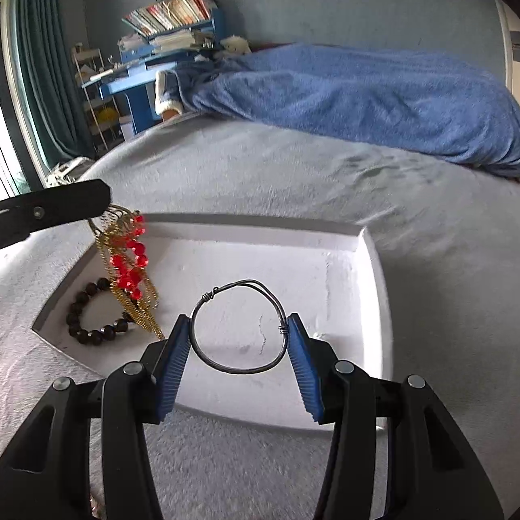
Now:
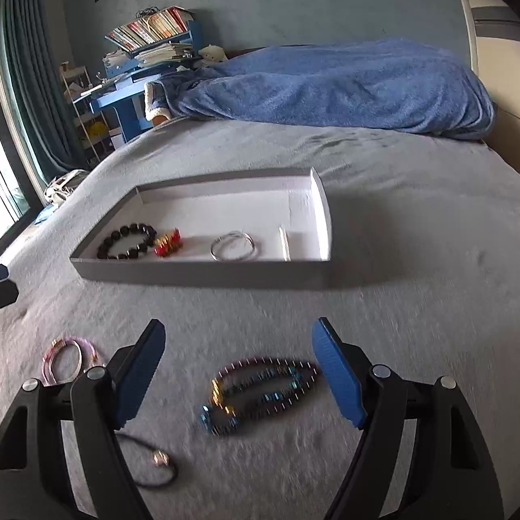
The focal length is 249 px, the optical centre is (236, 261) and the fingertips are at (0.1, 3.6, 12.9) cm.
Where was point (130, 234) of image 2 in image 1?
[109, 290]
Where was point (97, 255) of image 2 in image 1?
[66, 318]
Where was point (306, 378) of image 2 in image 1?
out of view
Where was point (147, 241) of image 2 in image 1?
[129, 312]
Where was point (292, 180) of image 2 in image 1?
[332, 238]
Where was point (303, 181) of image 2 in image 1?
[347, 241]
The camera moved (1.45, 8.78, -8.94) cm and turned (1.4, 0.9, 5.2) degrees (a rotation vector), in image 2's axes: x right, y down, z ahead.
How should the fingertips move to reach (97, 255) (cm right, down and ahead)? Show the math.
In image 1: (66, 318)
Lens distortion: too large to triangulate
Depth ≈ 30.1 cm
Right of the camera ≈ -18.9 cm
Down from the camera ≈ -0.8 cm
Offset = (right, down, depth) - fingertips = (-18.9, -0.8, 30.1) - (0.1, 3.6, 12.9) = (-19.0, -4.4, 17.2) cm
Would closing now pinch that exact spot? no
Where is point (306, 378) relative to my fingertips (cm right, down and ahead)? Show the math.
In image 1: out of view, so can't triangulate
Depth ≈ 15.6 cm
Right of the camera ≈ 4.9 cm
Down from the camera ≈ 8.2 cm
Offset = (right, down, depth) - fingertips = (4.9, 8.2, 15.6) - (0.1, 3.6, 12.9) = (4.8, 4.6, 2.7) cm
Would closing now pinch that exact spot? no
